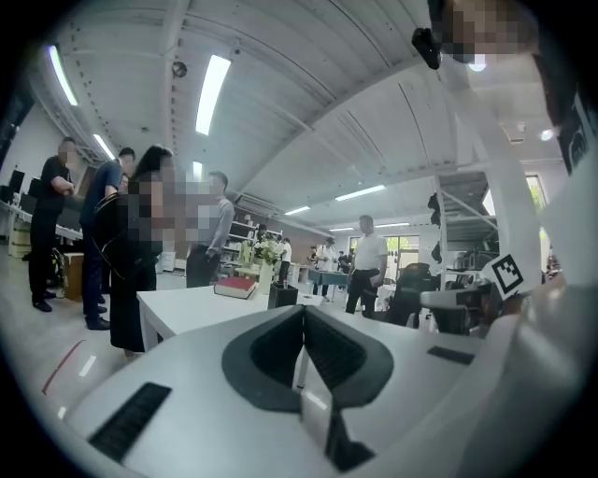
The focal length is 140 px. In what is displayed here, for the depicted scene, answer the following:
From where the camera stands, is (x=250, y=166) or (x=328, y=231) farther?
(x=328, y=231)

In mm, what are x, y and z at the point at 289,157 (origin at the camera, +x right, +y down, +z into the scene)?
(-210, -1564, 2486)

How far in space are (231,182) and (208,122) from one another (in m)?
2.469

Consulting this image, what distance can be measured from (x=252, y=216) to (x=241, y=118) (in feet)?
11.247

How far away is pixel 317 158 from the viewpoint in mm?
2423

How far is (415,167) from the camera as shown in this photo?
206.3cm

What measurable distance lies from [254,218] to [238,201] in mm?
819

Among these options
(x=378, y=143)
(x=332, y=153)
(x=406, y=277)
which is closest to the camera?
(x=406, y=277)

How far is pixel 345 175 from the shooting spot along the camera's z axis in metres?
2.809

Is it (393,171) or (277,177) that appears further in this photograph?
(277,177)

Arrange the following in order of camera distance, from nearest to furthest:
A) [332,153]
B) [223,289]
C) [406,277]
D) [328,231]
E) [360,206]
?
[223,289]
[406,277]
[332,153]
[360,206]
[328,231]

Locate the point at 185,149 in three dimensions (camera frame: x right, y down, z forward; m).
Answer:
(-2.422, -1.879, 2.193)

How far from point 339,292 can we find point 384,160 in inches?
136.22

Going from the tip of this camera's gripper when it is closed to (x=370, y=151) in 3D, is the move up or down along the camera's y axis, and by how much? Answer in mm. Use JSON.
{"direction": "up", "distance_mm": 1523}

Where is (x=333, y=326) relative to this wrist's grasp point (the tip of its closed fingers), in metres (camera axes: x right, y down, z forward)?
(0.011, -0.003, -0.038)

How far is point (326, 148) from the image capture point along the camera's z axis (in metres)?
2.161

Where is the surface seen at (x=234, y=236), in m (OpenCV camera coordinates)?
(-2.039, -0.055, 4.180)

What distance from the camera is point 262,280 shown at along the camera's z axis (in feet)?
2.583

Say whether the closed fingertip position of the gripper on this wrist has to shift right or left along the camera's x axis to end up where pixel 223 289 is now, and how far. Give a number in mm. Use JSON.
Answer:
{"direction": "left", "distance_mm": 380}

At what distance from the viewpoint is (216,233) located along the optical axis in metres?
1.106

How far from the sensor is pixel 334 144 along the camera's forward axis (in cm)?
202.0

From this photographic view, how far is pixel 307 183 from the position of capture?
336.3 cm

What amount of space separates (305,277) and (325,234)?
194.5 cm

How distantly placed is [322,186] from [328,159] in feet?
3.267

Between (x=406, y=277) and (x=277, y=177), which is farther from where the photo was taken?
(x=277, y=177)

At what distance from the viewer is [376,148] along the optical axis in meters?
1.893

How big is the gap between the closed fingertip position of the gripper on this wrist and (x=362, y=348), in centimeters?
6.1
